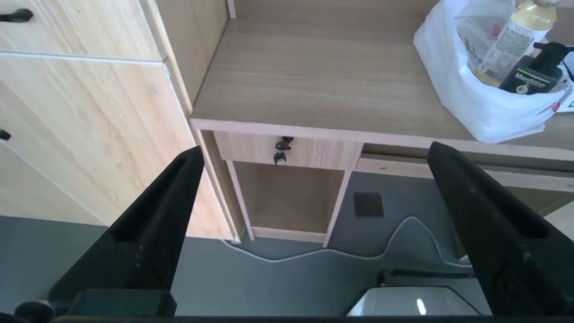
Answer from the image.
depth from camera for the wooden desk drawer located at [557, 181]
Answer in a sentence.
From where the picture was taken, the wooden desk drawer located at [557, 181] is about 23.0 in away.
